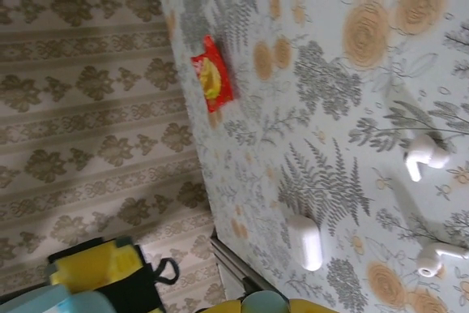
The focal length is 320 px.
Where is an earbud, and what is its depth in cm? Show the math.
Location: (429, 261)
Edges: (417, 268), (456, 246)
Size in the image = √((456 − 417)² + (268 − 246)²) = 45 px
Physical size ≈ 2.7 cm
Distance = focal length × physical size / size in the image = 320 × 2.7 / 45 = 19.2 cm
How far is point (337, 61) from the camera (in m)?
0.24
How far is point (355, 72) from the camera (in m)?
0.23
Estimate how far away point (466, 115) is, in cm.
16.8
